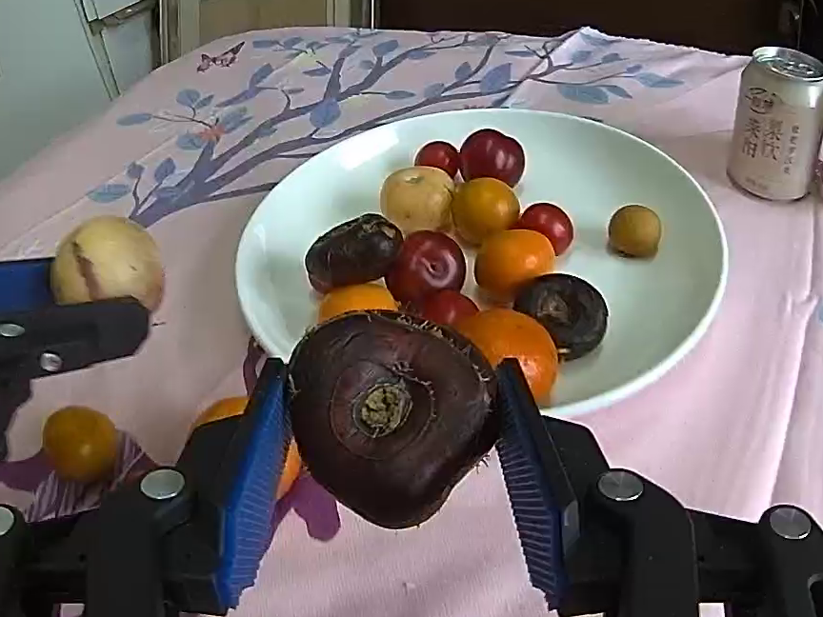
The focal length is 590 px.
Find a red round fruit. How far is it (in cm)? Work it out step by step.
Position in the image: (430, 262)
Opposite edges: (387, 275), (463, 253)
Size in the image = sqrt((463 - 387)^2 + (275 - 253)^2) = 79 px
Physical size ≈ 3.7 cm
Depth = focal length * physical size / size in the image = 590 * 3.7 / 79 = 27.6 cm
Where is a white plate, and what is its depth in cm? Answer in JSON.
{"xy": [589, 168], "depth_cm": 36.3}
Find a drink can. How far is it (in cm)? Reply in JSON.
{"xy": [784, 86], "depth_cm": 29.3}
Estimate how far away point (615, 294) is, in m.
0.286
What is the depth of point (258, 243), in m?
0.319
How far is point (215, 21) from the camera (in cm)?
137.2
